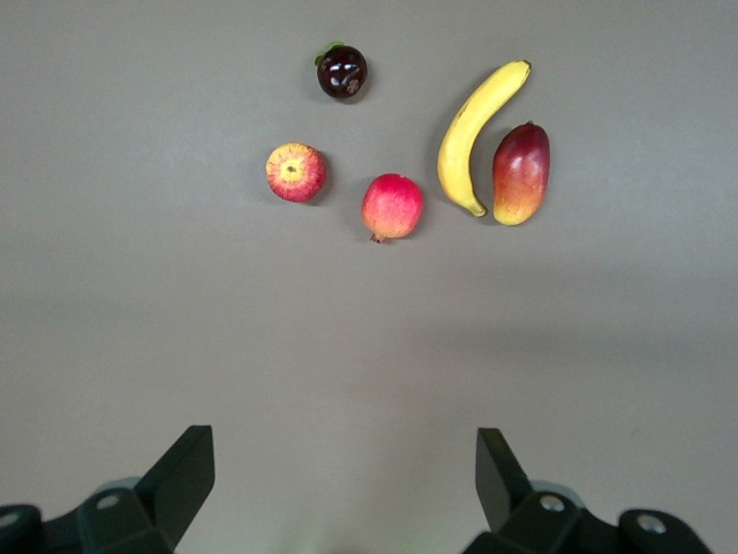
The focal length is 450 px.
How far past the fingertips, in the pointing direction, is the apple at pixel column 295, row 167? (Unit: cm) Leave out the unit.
38.3

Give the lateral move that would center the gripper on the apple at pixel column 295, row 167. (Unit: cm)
left 8.2

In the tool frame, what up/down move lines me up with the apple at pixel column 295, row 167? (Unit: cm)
up 16.5

